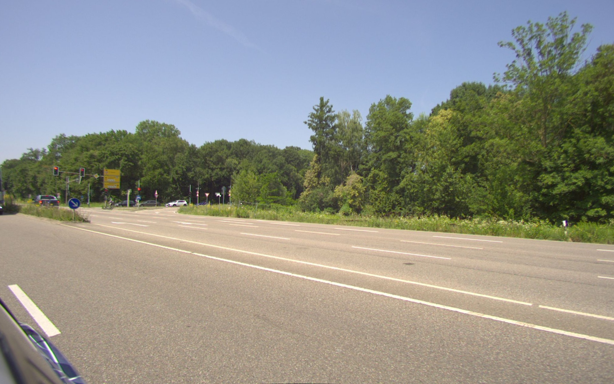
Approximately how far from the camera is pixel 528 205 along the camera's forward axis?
24.7m

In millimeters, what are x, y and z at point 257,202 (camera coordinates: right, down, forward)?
(-8352, 2128, 59628)

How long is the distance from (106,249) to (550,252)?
13.8 m

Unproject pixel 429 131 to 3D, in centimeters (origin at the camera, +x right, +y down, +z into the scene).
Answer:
(2184, -991, 5467)

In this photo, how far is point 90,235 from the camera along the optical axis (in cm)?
1282

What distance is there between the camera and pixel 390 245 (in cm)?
1129

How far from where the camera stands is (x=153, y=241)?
34.9ft

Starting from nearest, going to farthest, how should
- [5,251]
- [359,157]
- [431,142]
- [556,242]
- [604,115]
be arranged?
[5,251] < [556,242] < [604,115] < [431,142] < [359,157]

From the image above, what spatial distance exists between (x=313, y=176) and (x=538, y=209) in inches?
1513

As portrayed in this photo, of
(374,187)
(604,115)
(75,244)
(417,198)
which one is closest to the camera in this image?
(75,244)

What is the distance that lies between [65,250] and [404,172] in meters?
45.8

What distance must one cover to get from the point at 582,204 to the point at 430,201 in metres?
25.3

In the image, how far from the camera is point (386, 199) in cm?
4824

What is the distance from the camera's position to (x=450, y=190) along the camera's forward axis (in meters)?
42.5

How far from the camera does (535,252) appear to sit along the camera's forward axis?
10301mm

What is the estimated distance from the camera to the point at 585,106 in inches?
857

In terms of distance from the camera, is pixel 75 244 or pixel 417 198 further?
pixel 417 198

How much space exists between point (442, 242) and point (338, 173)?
57.5 meters

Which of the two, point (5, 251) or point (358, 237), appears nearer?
point (5, 251)

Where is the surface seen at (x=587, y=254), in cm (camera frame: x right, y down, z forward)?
(901, 195, 1008)

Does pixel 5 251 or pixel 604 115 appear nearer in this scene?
pixel 5 251

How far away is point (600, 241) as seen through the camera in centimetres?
1462

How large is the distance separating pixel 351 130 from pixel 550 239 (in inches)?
2019
